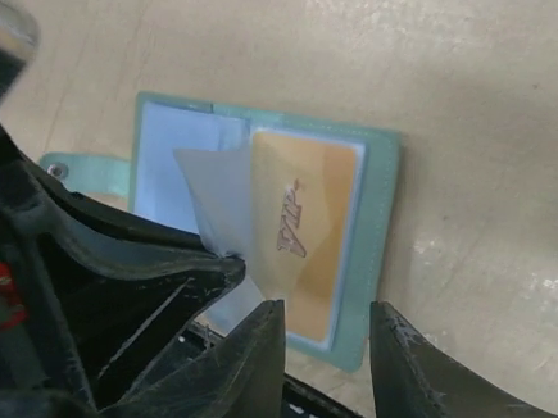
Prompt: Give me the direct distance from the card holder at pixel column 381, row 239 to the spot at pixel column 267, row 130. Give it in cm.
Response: About 7.4 centimetres apart.

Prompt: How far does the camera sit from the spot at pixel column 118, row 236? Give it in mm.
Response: I'd say 188 millimetres.

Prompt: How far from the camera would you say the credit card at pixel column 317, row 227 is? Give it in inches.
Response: Close to 9.8 inches.

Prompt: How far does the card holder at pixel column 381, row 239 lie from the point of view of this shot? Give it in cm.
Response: 24.5 centimetres from the camera.

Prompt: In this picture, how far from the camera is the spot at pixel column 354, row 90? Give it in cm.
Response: The depth is 24.2 centimetres.

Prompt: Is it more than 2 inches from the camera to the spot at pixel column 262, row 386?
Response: yes

